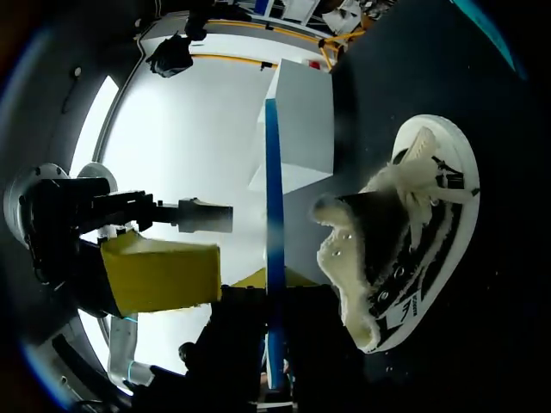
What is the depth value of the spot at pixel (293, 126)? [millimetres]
about 335 mm
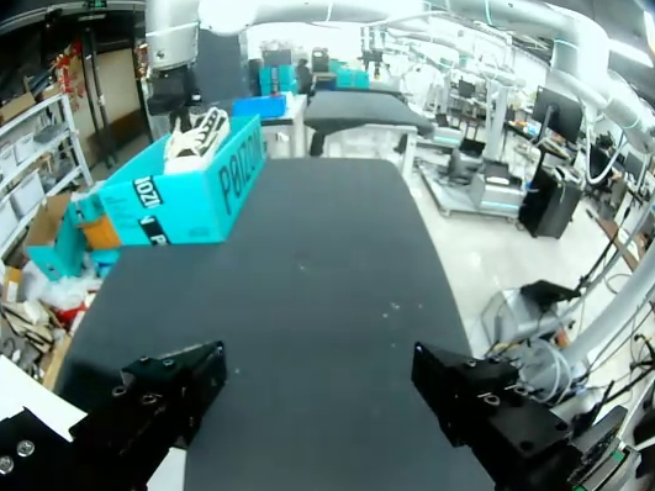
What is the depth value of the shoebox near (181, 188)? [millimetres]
about 393 mm
